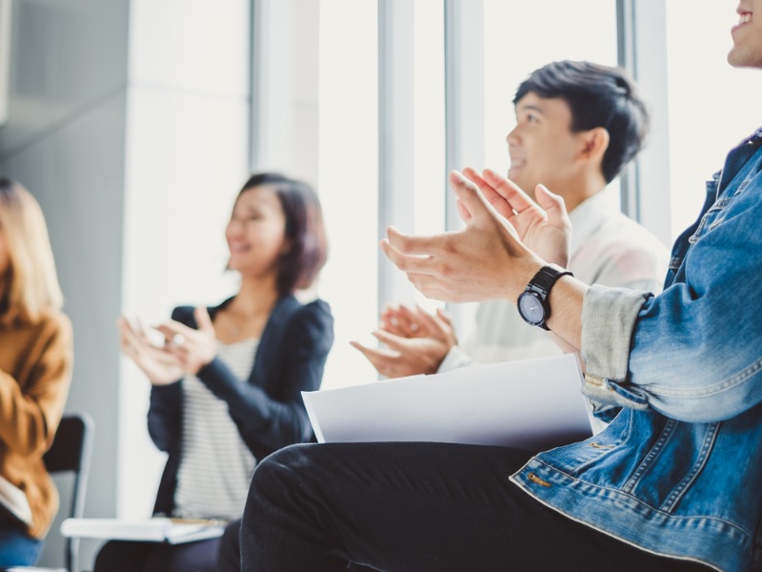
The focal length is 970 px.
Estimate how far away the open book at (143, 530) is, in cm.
222.3
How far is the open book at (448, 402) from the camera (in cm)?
116.8
